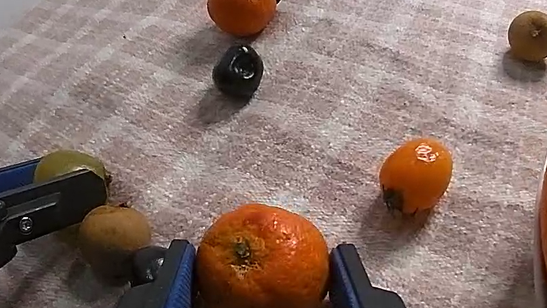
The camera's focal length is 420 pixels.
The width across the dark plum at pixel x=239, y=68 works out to 22 millimetres.
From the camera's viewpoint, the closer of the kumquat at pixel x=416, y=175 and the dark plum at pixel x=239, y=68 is the kumquat.
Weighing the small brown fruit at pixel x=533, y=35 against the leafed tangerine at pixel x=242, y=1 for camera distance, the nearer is the small brown fruit.
